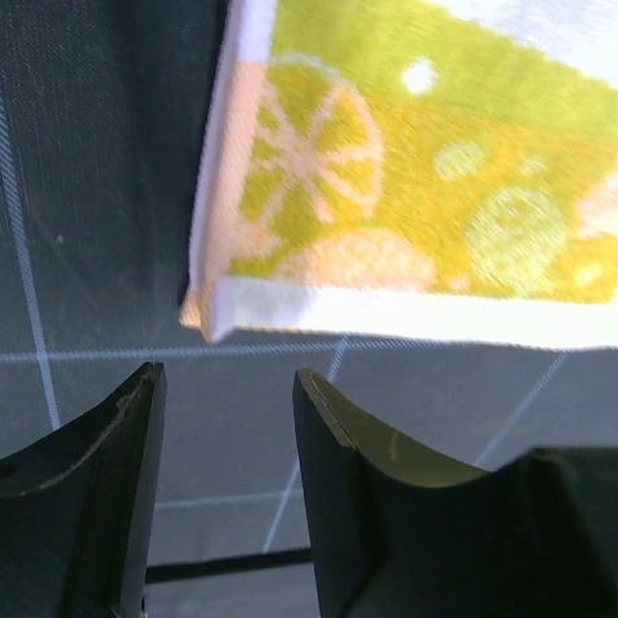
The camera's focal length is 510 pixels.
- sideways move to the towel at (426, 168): right by 5 centimetres
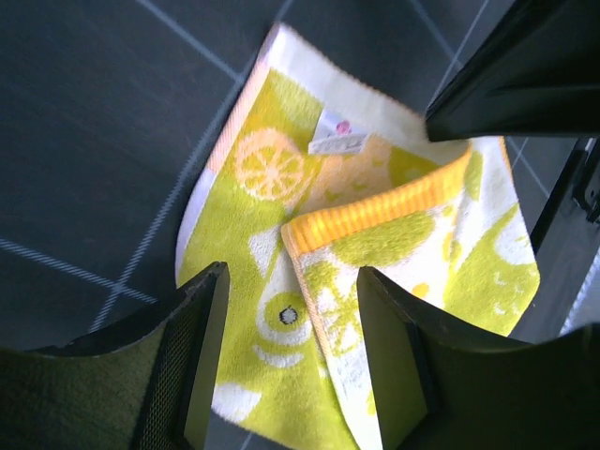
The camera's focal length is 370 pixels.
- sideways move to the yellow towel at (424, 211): right by 7 centimetres
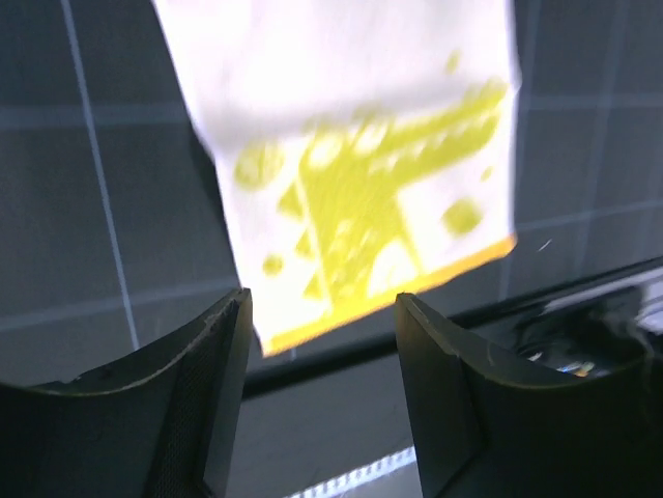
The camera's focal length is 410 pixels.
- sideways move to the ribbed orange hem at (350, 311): right by 2 centimetres
